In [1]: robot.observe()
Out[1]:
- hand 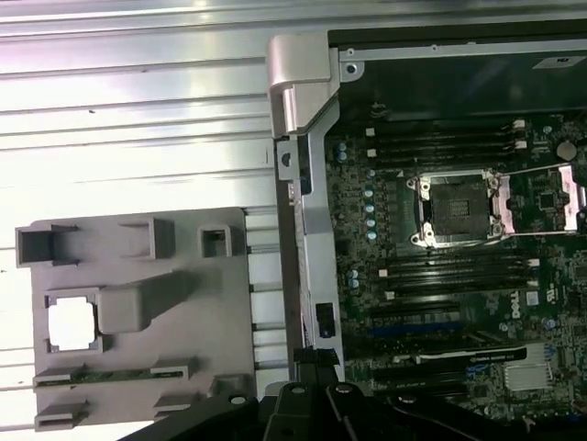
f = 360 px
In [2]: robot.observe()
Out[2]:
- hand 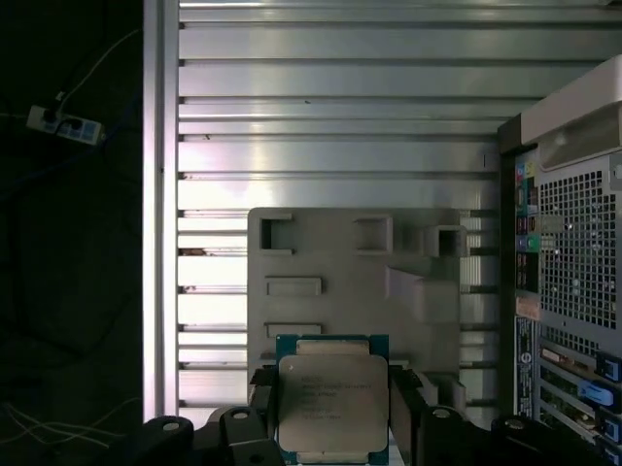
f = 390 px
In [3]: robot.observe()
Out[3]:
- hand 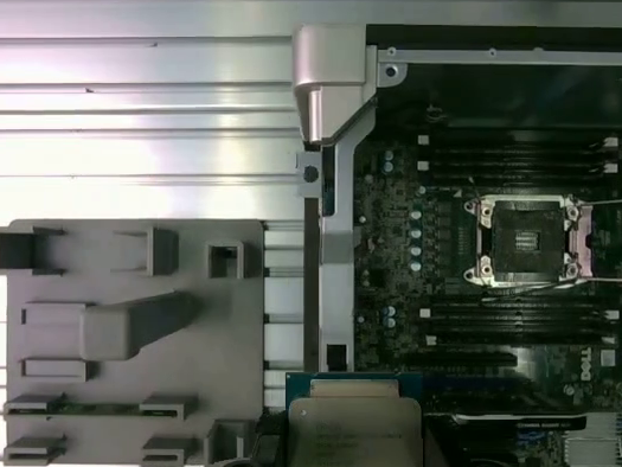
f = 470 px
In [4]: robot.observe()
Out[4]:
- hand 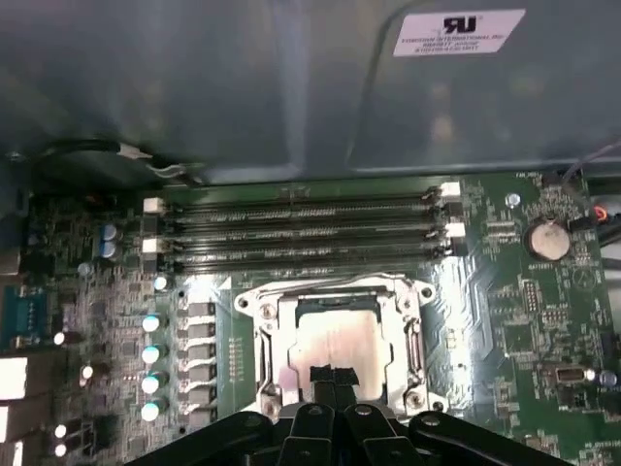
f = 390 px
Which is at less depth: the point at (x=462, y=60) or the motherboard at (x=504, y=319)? the point at (x=462, y=60)
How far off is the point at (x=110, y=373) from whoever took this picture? ~0.193 m
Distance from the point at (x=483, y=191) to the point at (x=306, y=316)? ~0.119 m
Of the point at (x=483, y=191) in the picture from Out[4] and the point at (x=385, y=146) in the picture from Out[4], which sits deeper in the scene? the point at (x=483, y=191) in the picture from Out[4]
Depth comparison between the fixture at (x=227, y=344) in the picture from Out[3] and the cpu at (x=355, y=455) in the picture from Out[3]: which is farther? the fixture
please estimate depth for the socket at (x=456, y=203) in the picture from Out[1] ~0.361 m
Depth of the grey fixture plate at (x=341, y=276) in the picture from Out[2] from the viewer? ~0.392 m
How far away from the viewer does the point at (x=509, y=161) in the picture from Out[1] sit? ~0.365 m
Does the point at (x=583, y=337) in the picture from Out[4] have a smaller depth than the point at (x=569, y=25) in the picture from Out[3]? yep
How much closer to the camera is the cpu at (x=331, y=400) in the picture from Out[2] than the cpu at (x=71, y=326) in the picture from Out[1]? 0.203 m
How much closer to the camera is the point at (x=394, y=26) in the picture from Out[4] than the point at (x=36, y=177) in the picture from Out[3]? 0.314 m
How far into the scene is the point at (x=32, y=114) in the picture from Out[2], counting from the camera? ~1.186 m
